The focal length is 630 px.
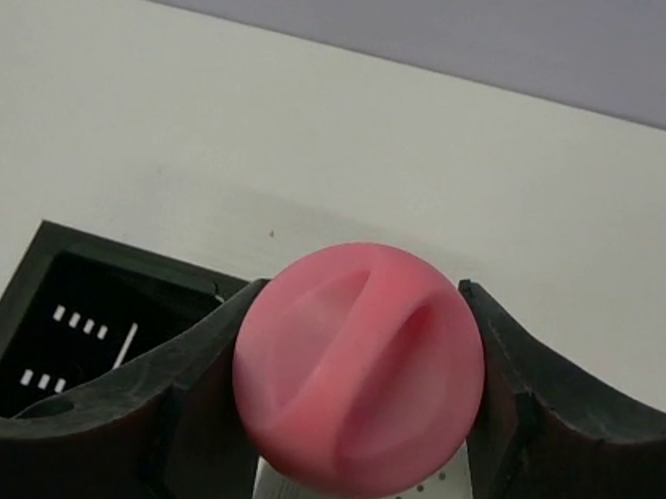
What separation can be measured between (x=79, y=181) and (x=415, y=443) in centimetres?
38.6

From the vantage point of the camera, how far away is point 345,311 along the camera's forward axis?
104mm

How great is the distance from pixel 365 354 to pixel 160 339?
279mm

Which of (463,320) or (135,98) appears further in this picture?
(135,98)

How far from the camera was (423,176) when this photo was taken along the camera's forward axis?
15.68 inches

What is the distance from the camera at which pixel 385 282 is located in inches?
4.13

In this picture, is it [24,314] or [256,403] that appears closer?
[256,403]

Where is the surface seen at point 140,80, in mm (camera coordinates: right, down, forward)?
(-137, -121, 457)

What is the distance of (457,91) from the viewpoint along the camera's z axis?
418mm

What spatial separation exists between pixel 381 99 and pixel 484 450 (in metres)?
0.345

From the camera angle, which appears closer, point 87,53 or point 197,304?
point 197,304

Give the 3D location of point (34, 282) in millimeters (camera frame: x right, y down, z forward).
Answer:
(-120, 13, 265)

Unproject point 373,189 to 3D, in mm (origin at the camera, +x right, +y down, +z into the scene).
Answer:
(27, -39, 401)

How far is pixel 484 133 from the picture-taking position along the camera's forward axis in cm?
40.3

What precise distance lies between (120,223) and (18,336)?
16.5 cm

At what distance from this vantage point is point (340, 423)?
0.321 ft

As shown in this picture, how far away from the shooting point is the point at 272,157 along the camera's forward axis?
1.373 ft

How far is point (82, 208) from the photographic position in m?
0.425

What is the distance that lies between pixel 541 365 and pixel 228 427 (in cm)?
5.3

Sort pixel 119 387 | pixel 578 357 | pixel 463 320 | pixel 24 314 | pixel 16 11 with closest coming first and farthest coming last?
pixel 119 387 → pixel 463 320 → pixel 24 314 → pixel 578 357 → pixel 16 11

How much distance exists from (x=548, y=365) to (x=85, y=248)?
0.721 ft

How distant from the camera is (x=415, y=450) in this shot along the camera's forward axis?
101 mm

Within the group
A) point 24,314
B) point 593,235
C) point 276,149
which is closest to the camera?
point 24,314
